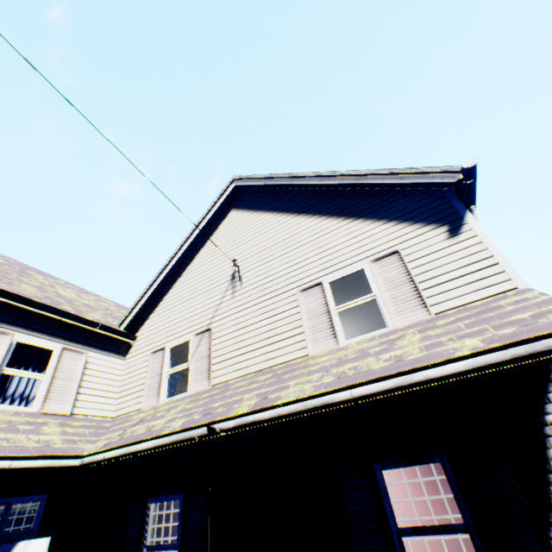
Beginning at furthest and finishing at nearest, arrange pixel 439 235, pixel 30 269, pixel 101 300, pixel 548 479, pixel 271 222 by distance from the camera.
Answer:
pixel 101 300 → pixel 30 269 → pixel 271 222 → pixel 439 235 → pixel 548 479

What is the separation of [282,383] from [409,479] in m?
5.11

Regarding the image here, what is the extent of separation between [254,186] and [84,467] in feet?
28.3

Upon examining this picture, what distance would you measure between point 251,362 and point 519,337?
4.77 m

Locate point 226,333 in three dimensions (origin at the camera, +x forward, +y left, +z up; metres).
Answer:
(7.12, 1.28, -1.48)

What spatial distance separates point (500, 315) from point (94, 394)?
940 cm

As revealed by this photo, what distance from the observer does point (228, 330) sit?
7133mm

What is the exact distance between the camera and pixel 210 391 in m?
6.30

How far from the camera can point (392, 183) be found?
242 inches

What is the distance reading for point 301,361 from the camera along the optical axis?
5.51 m

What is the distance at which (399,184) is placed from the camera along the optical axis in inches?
239

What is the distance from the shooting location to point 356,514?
408cm

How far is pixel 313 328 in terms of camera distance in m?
5.88

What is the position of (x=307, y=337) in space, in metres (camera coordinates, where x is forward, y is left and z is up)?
(5.85, -0.67, -1.31)

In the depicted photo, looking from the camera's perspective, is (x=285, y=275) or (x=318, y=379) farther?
(x=285, y=275)

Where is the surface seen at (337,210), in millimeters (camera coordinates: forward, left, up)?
(7125, -1592, 1681)

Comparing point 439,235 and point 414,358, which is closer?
point 414,358

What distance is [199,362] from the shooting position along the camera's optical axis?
7098 millimetres

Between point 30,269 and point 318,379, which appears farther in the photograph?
point 30,269

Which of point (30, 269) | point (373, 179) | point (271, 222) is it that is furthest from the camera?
point (30, 269)

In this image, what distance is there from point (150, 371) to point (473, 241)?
8.45 m

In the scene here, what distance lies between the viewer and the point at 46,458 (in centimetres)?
533

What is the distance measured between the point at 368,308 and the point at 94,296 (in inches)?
496
